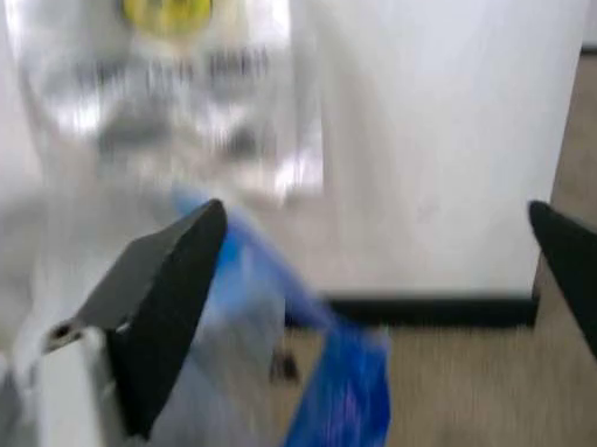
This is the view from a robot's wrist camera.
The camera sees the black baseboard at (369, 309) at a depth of 569 millimetres.
